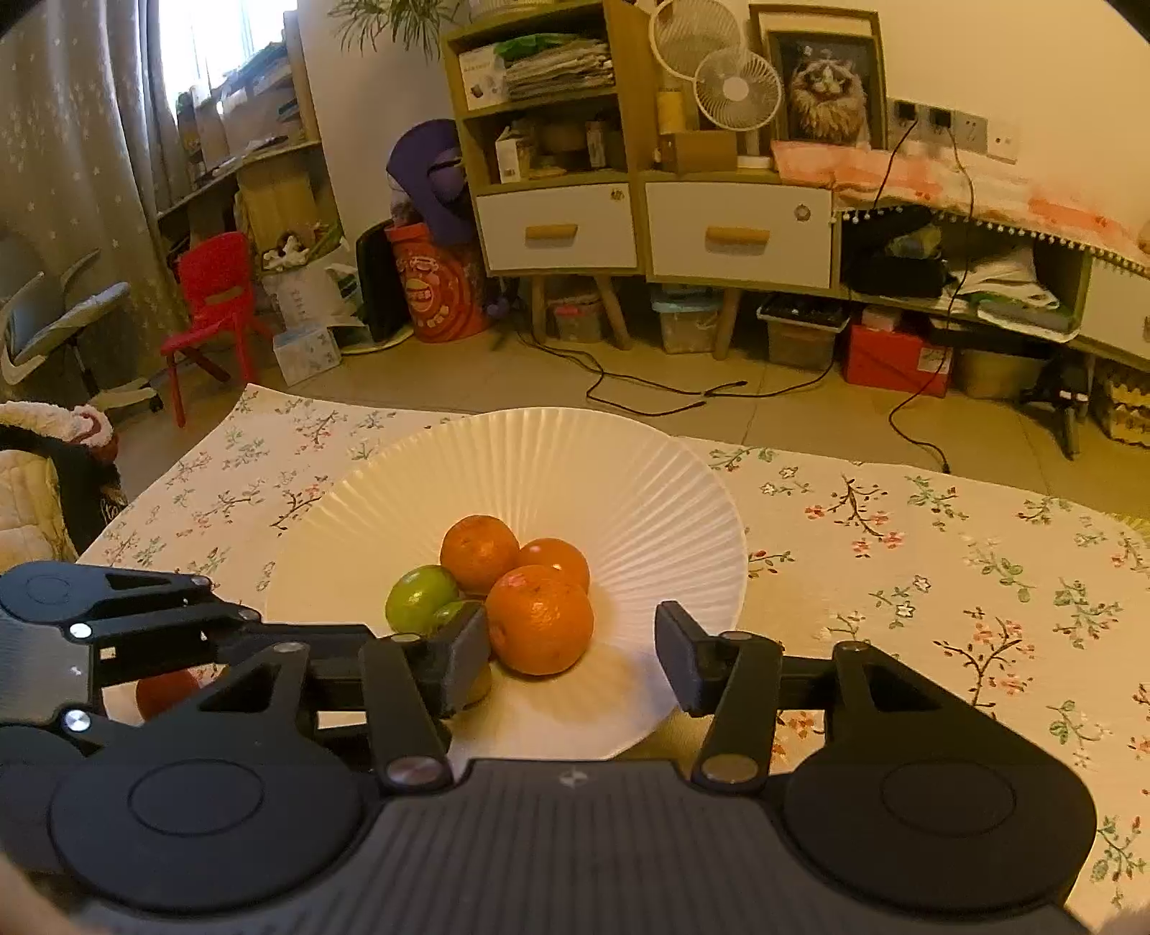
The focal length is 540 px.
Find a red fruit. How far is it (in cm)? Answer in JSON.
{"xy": [167, 692], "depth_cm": 18.9}
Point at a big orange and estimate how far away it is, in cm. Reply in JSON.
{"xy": [541, 619], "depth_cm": 18.0}
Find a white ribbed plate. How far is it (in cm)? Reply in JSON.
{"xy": [647, 497], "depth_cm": 24.9}
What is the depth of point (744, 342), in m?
1.10
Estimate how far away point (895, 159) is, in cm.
70.9
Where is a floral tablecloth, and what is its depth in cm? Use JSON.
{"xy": [935, 576], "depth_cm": 20.6}
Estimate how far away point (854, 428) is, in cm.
85.2
